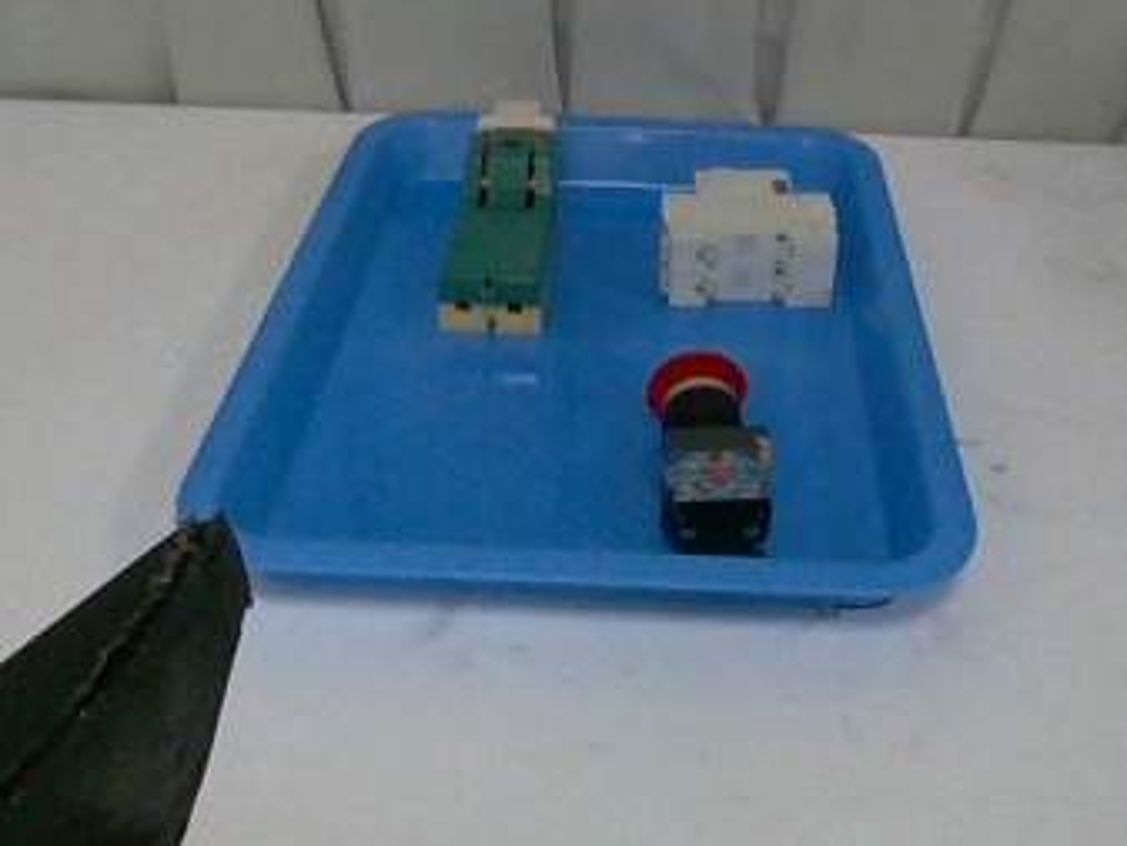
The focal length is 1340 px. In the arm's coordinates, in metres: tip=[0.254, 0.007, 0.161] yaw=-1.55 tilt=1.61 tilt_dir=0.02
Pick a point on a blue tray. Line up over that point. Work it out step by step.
Blue tray: at (386, 449)
Going straight down, the gripper lands: below the picture
Offset right in the picture ≈ -0.096 m
Offset up in the picture ≈ 0.335 m
Picture right, in the arm's axes = (cos(yaw), sin(yaw)) = (cos(-1.55), sin(-1.55)) = (0.021, -1.000)
Picture up, in the arm's axes = (-sin(yaw), cos(yaw)) = (1.000, 0.021)
Move = offset right · picture right + offset up · picture up = -0.096 · (0.021, -1.000) + 0.335 · (1.000, 0.021) = (0.333, 0.103) m
New position = tip + move = (0.254, 0.007) + (0.333, 0.103) = (0.587, 0.110) m
Distance to move = √(0.333² + 0.103²) = 0.349 m
Lined up before moving (within 0.02 m)? 0.349 ≥ 0.02, so no
